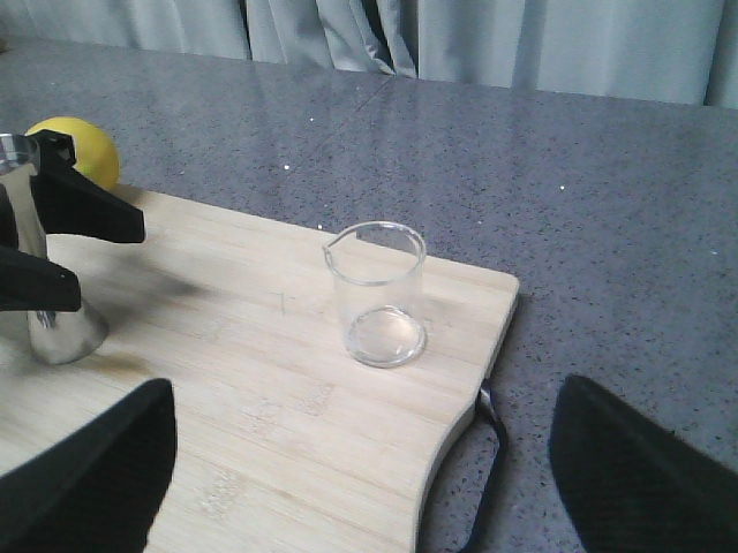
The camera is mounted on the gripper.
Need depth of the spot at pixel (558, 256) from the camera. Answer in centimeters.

About 38.3cm.

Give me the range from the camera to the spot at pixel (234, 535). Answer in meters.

About 0.227m.

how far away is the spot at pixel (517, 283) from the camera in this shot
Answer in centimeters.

About 33.5cm.

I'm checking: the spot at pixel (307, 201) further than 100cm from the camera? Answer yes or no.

No.

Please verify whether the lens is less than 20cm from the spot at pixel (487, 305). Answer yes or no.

No.

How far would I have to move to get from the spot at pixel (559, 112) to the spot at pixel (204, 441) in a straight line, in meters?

About 0.457m.

